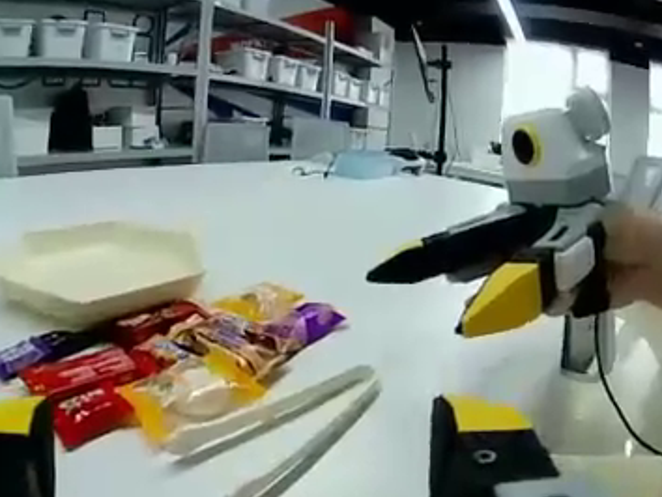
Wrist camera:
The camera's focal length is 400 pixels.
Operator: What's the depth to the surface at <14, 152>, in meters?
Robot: 0.820 m
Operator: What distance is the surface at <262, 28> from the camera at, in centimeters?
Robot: 285.3 cm
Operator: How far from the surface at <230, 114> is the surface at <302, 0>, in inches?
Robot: 65.2 in
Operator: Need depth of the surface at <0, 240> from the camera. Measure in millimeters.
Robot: 374 mm
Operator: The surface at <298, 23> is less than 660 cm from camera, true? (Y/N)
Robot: Y
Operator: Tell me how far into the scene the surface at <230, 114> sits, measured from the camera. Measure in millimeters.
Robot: 3142 mm
